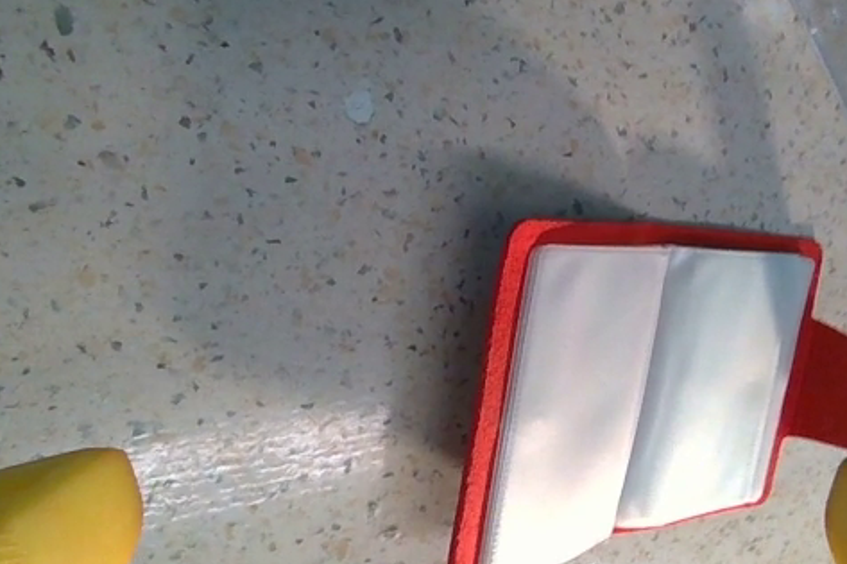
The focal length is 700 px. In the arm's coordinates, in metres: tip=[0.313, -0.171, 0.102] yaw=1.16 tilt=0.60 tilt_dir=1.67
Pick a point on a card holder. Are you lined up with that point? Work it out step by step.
Card holder: at (650, 416)
Where the gripper would land, going straight down: (293, 313)
Gap right in the image ≈ 0.112 m
Gap up in the image ≈ -0.050 m
Image right, in the arm's axes = (cos(yaw), sin(yaw)) = (cos(1.16), sin(1.16)) = (0.399, 0.917)
Image up, in the arm's axes = (-sin(yaw), cos(yaw)) = (-0.917, 0.399)
Move = gap right · image right + gap up · image up = 0.112 · (0.399, 0.917) + (-0.050) · (-0.917, 0.399) = (0.091, 0.083) m
Goal = tip + move = (0.313, -0.171) + (0.091, 0.083) = (0.404, -0.088) m
Length of the move = √(0.091² + 0.083²) = 0.123 m
Lined up (within 0.02 m)? 0.123 ≥ 0.02, so no
